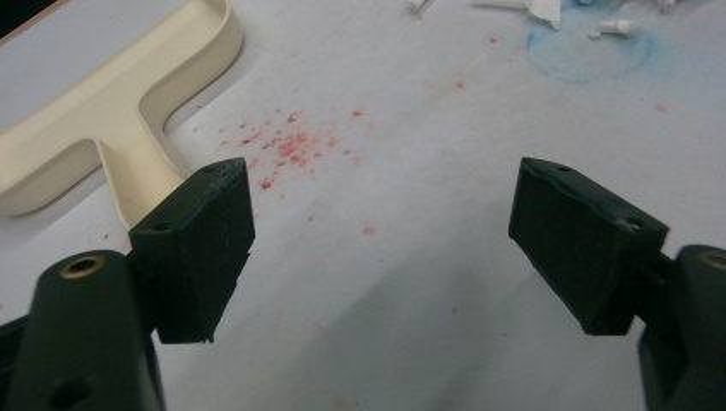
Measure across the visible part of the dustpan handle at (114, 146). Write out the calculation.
Real size ≈ 13.6 cm
Endpoints: (17, 215), (232, 63)
Apparent size = √((232 − 17)² + (215 − 63)²) = 263 px
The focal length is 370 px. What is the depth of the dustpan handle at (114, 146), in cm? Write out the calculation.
Distance from the camera = focal length × real size ÷ apparent size = 370 × 13.6 ÷ 263 = 19.1 cm
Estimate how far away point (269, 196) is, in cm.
15.6
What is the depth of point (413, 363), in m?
0.111
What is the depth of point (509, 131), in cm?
14.1
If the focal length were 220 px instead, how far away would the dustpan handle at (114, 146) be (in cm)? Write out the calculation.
Distance from the camera = focal length × real size ÷ apparent size = 220 × 13.6 ÷ 263 = 11.4 cm
